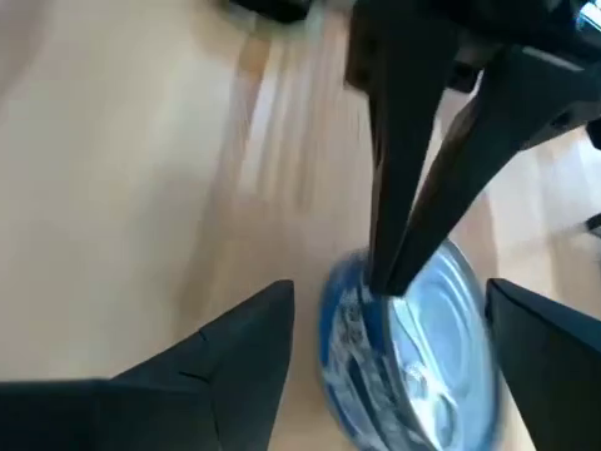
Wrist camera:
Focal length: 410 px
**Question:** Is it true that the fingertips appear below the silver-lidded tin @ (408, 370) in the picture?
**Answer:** no

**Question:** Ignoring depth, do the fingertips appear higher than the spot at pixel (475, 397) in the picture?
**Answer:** yes

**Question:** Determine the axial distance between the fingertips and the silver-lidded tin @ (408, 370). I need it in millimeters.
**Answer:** 7

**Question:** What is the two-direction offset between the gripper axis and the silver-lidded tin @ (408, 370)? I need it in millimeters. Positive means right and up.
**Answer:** (5, -30)

